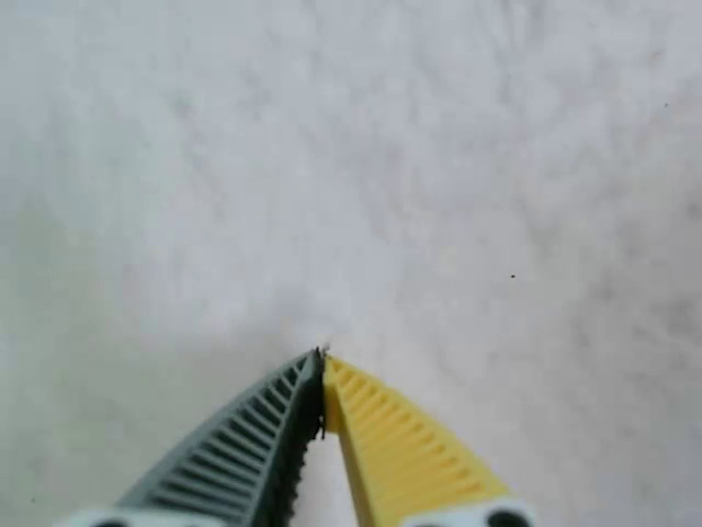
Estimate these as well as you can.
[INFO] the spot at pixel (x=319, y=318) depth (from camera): 14.0 centimetres.
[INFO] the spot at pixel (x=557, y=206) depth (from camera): 14.3 centimetres.
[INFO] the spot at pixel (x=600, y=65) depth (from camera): 15.2 centimetres.
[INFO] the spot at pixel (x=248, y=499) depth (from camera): 8.0 centimetres.
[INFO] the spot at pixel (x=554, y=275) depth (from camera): 13.9 centimetres.
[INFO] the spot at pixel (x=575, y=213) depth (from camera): 14.3 centimetres.
